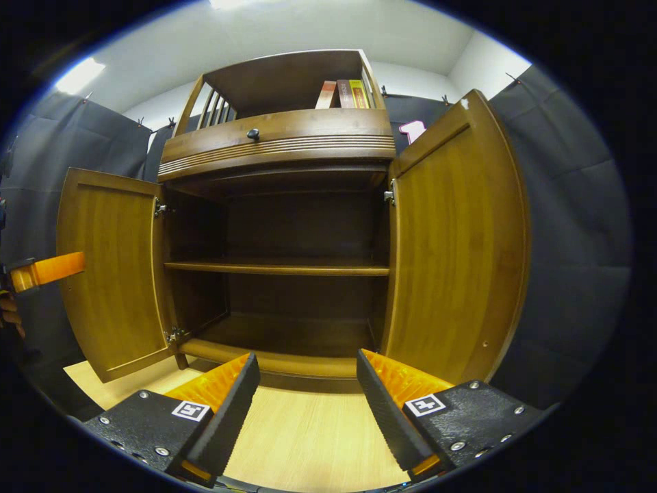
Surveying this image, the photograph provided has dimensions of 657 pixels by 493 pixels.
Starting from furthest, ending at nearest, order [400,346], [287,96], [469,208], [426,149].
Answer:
1. [287,96]
2. [400,346]
3. [426,149]
4. [469,208]

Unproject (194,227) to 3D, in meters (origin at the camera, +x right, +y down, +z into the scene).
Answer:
(-0.430, -0.073, 0.611)

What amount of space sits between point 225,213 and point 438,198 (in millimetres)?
797

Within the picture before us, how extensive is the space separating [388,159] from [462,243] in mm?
280

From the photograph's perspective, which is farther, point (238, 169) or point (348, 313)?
point (348, 313)

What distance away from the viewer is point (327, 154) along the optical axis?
15.93 inches

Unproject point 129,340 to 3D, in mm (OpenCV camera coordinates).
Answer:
(-462, 256, 306)

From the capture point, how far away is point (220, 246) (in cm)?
78.0

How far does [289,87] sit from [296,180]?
0.599 meters

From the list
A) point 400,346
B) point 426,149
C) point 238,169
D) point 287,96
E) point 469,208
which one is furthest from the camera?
point 287,96

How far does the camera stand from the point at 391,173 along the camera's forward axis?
39.8 cm

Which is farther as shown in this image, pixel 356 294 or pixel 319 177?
pixel 356 294

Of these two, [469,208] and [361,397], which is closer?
[469,208]

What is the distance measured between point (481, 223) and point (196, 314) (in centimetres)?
78.3

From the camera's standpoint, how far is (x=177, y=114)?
1.006 meters

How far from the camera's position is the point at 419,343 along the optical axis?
0.272 m

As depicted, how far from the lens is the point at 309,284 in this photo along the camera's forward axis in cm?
83.3

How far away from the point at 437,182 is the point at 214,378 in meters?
0.308

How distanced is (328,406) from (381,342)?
0.792 ft

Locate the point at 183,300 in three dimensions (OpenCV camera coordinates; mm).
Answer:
(-439, 188, 542)

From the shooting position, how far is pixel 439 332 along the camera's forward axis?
0.740 ft

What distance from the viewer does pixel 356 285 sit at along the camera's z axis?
82.1cm

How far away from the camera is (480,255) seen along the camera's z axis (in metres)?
0.167
